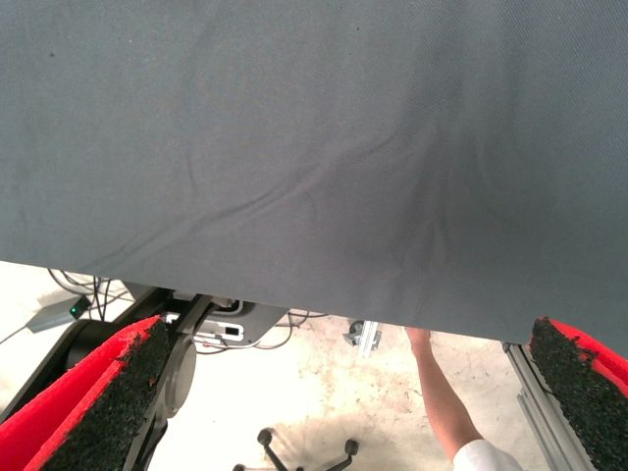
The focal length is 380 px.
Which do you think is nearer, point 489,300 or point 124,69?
point 124,69

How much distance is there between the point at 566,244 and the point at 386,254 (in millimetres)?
122

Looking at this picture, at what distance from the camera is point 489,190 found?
9.34 inches

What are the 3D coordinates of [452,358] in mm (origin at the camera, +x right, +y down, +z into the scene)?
(570, 488, 1585)

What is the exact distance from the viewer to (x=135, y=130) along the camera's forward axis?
0.23 meters

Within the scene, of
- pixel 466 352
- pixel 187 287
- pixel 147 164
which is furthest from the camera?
pixel 466 352

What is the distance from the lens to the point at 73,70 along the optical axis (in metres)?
0.21

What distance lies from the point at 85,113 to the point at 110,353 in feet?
0.65

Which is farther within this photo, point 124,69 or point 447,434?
point 447,434

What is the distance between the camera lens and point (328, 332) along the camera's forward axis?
5.028 feet

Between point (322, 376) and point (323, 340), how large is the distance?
209 millimetres

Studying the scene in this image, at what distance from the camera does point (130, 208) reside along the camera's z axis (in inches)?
9.89

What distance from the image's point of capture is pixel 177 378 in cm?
55.8

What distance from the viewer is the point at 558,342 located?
3.35 inches

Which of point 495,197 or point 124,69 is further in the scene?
point 495,197

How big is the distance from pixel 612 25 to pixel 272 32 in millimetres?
176

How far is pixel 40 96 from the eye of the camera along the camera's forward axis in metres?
0.22

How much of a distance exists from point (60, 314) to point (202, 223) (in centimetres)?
145.2

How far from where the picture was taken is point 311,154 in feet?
0.75

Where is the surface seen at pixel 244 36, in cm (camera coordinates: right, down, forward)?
(-3.8, -10.9, 19.9)

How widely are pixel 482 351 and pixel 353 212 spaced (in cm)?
154.6

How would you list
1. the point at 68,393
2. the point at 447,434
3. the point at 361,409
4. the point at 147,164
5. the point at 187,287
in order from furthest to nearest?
the point at 361,409 → the point at 447,434 → the point at 187,287 → the point at 147,164 → the point at 68,393

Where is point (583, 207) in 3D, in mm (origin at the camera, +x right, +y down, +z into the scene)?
(171, -23, 241)
